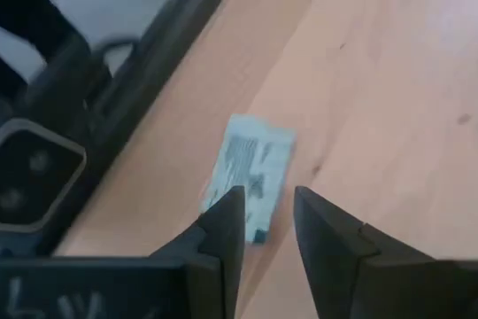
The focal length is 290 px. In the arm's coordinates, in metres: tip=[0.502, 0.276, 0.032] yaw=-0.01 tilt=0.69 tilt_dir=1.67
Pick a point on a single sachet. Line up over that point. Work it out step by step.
Single sachet: pixel (250, 170)
Going straight down, the gripper lands at: (268, 216)
Offset right in the picture ≈ -0.008 m
Offset up in the picture ≈ 0.023 m
Picture right, in the arm's axes = (cos(yaw), sin(yaw)) = (cos(-0.01), sin(-0.01)) = (1.000, -0.010)
Picture up, in the arm's axes = (-sin(yaw), cos(yaw)) = (0.010, 1.000)
Move = offset right * picture right + offset up * picture up = -0.008 * (1.000, -0.010) + 0.023 * (0.010, 1.000) = (-0.008, 0.023) m
Target = tip + move = (0.502, 0.276) + (-0.008, 0.023) = (0.494, 0.299) m
Length of the move = sqrt((-0.008)^2 + 0.023^2) = 0.024 m
Lined up to begin with (within 0.02 m)? 0.024 >= 0.02, so no
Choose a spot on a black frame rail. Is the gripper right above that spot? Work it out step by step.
Black frame rail: pixel (126, 80)
Going straight down, the gripper lands at: (268, 216)
Offset right in the picture ≈ -0.077 m
Offset up in the picture ≈ 0.076 m
Picture right, in the arm's axes = (cos(yaw), sin(yaw)) = (cos(-0.01), sin(-0.01)) = (1.000, -0.010)
Picture up, in the arm's axes = (-sin(yaw), cos(yaw)) = (0.010, 1.000)
Move = offset right * picture right + offset up * picture up = -0.077 * (1.000, -0.010) + 0.076 * (0.010, 1.000) = (-0.076, 0.077) m
Target = tip + move = (0.502, 0.276) + (-0.076, 0.077) = (0.426, 0.353) m
Length of the move = sqrt((-0.076)^2 + 0.077^2) = 0.108 m
Lined up (within 0.02 m)? 0.108 >= 0.02, so no
